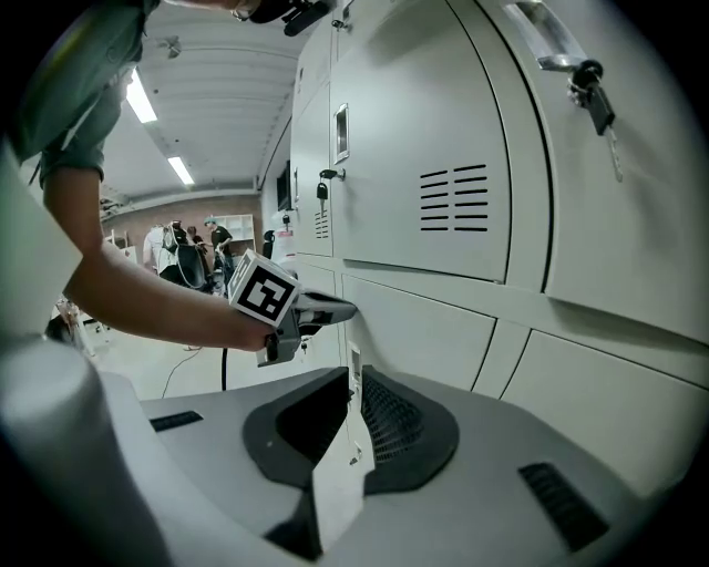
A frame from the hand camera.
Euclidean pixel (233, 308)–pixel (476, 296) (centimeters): 27.2
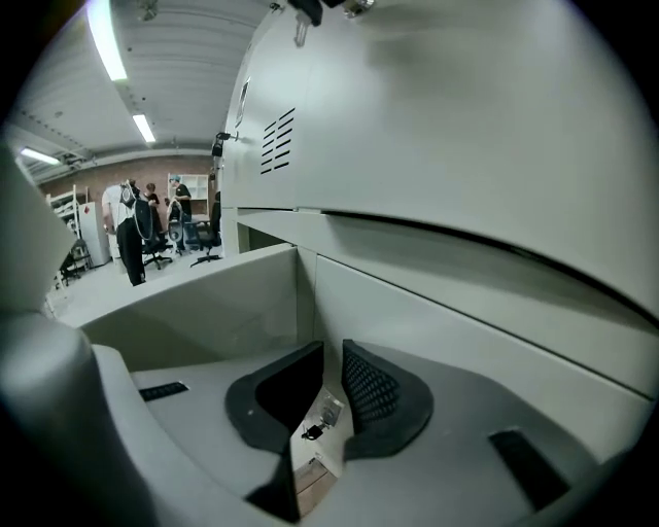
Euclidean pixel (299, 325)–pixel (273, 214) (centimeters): 12.4
